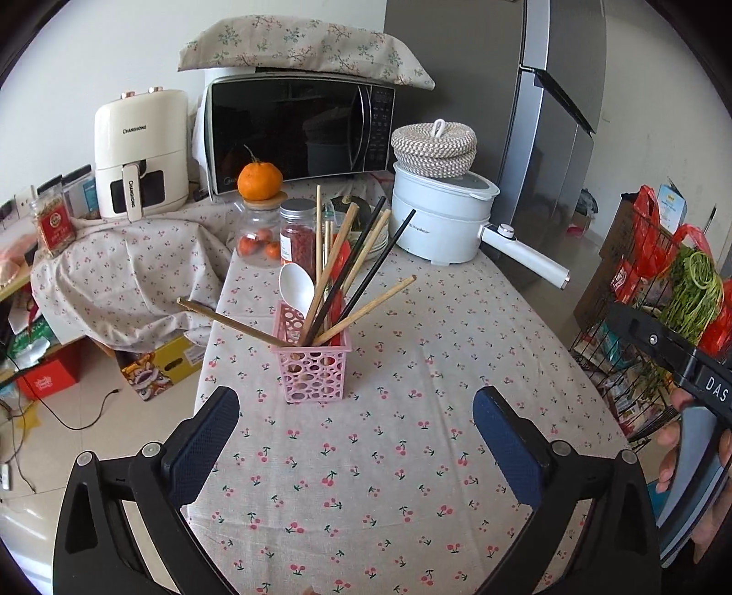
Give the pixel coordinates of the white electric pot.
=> (444, 220)
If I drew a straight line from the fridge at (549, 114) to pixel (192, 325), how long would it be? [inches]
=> 41.3
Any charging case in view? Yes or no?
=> No
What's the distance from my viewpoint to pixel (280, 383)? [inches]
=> 13.3
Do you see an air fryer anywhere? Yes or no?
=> Yes
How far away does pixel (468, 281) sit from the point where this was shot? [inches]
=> 21.8
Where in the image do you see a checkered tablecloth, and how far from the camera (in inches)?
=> Not found
